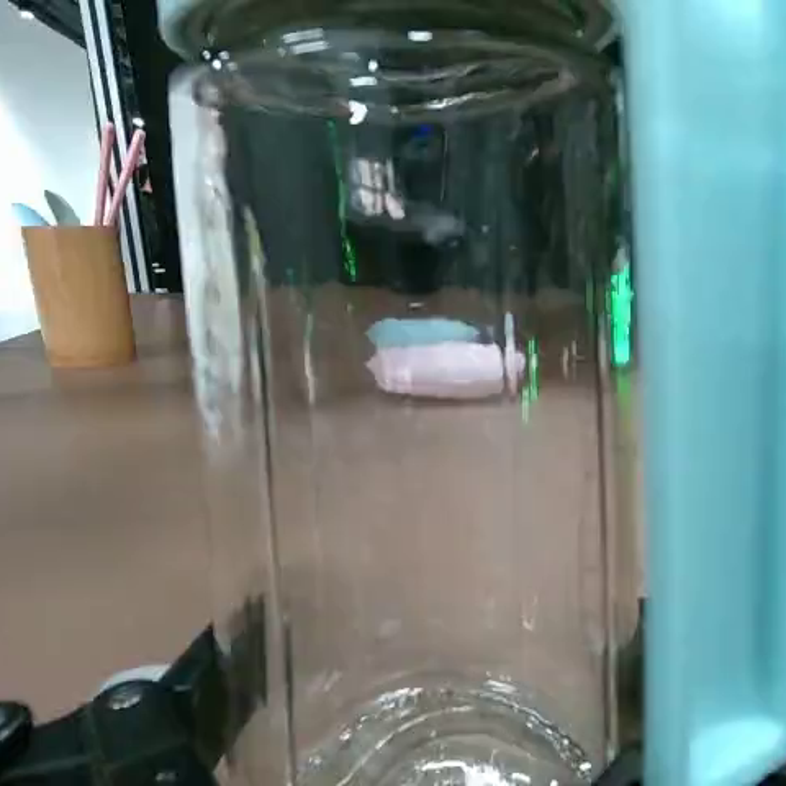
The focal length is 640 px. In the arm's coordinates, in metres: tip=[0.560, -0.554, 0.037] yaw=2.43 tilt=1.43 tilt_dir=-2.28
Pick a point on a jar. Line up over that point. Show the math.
Jar: pixel (431, 411)
Going straight down, the gripper lands at: (456, 737)
Offset right in the picture: about 0.003 m
Offset up in the picture: about -0.038 m (as if seen from straight overhead; perspective puts the point's pixel above the landing spot)
Picture right, in the arm's axes = (cos(yaw), sin(yaw)) = (cos(2.43), sin(2.43)) = (-0.757, 0.653)
Picture up, in the arm's axes = (-sin(yaw), cos(yaw)) = (-0.653, -0.757)
Move = offset right * picture right + offset up * picture up = 0.003 * (-0.757, 0.653) + (-0.038) * (-0.653, -0.757) = (0.023, 0.031) m
Goal = tip + move = (0.560, -0.554) + (0.023, 0.031) = (0.583, -0.523) m
Length of the move = sqrt(0.023^2 + 0.031^2) = 0.039 m
Lined up before moving (within 0.02 m)? 0.039 >= 0.02, so no
